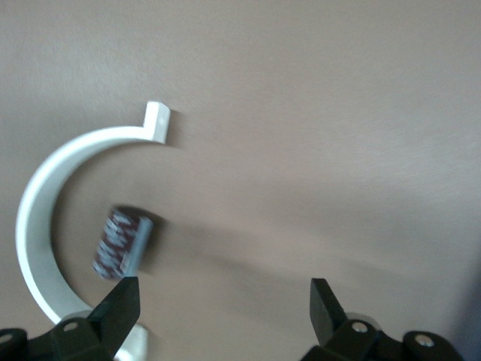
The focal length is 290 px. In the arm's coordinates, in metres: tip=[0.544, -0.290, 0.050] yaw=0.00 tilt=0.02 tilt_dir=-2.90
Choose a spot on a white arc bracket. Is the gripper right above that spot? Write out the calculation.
White arc bracket: pixel (52, 293)
Spot straight below the gripper: (231, 257)
Gap right in the image ~ -0.133 m
Gap up in the image ~ -0.022 m
Image right, in the arm's axes = (cos(yaw), sin(yaw)) = (cos(0.00), sin(0.00)) = (1.000, 0.000)
Image up, in the arm's axes = (-sin(yaw), cos(yaw)) = (0.000, 1.000)
Move = gap right * image right + gap up * image up = -0.133 * (1.000, 0.000) + (-0.022) * (0.000, 1.000) = (-0.133, -0.022) m
Target = tip + move = (0.544, -0.290) + (-0.133, -0.022) = (0.411, -0.312) m
Length of the move = sqrt((-0.133)**2 + (-0.022)**2) = 0.135 m
Lined up (within 0.02 m)? 0.135 >= 0.02, so no
